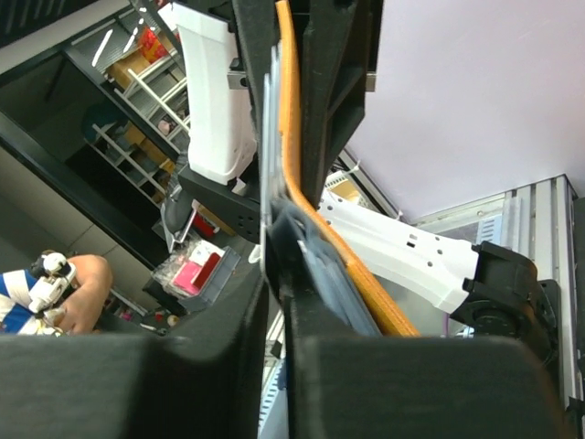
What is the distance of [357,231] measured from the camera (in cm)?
40.4

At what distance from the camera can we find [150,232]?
4.36m

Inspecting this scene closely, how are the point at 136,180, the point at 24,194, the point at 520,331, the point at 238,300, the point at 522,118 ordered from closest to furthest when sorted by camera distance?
the point at 238,300 < the point at 520,331 < the point at 522,118 < the point at 24,194 < the point at 136,180

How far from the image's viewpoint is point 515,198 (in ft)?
2.11

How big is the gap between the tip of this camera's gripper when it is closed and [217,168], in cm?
26.9

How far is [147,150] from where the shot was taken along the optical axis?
4.45 metres

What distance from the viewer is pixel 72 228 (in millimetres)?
4005

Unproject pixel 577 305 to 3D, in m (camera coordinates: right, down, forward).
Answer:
(0.337, 0.102, 0.460)

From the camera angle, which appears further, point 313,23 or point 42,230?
point 42,230

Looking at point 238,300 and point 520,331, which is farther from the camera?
point 520,331

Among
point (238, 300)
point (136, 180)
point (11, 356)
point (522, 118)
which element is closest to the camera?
point (11, 356)

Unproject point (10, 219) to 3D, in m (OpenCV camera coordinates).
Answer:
(-2.772, 0.004, 3.834)

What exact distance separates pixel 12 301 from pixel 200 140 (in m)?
0.91

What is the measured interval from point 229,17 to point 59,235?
4.47 meters

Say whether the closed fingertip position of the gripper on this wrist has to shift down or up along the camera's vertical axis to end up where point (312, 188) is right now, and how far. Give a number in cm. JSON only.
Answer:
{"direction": "up", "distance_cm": 3.0}

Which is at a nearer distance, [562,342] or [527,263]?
[527,263]

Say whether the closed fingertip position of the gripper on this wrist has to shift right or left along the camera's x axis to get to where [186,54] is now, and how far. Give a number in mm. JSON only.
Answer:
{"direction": "left", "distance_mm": 80}

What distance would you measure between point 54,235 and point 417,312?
4359mm

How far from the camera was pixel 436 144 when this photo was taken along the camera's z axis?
665mm

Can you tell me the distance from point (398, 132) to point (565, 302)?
357 mm

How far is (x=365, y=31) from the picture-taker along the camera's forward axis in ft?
0.57

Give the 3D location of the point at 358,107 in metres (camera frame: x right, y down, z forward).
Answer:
(0.034, -0.058, 0.202)

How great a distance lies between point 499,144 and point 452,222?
0.16 m

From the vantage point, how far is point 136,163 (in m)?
4.46

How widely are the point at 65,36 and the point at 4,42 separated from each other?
0.49 m

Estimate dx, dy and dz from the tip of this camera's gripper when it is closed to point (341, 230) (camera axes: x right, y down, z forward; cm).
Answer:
(5.6, -0.8, 25.4)

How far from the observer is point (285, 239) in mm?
115
